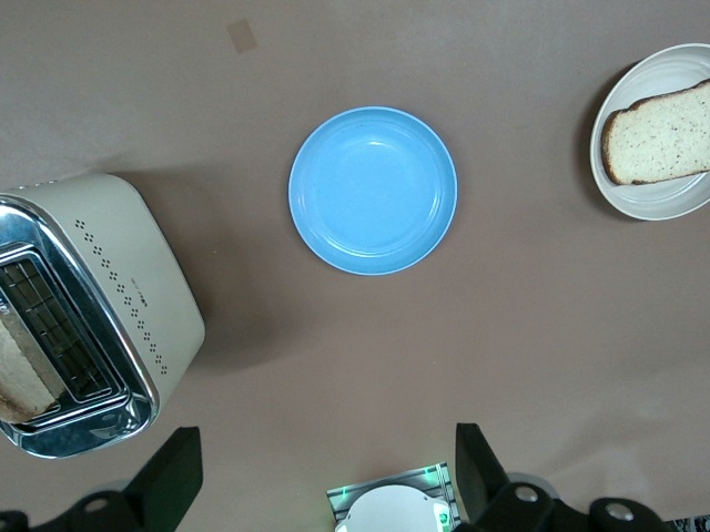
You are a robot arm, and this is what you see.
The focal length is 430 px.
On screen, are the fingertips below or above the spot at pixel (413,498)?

Above.

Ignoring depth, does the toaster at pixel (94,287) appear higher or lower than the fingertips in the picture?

Higher.

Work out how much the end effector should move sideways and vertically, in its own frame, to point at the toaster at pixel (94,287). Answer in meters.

Left by 0.217 meters, up by 0.030 meters.

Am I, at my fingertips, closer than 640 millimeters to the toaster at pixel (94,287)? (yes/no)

Yes.

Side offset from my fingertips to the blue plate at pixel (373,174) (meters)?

Right by 0.027 meters.

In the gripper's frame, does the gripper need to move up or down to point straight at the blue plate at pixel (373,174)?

Up.

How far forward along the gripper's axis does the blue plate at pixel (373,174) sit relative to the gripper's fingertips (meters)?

0.363 meters.

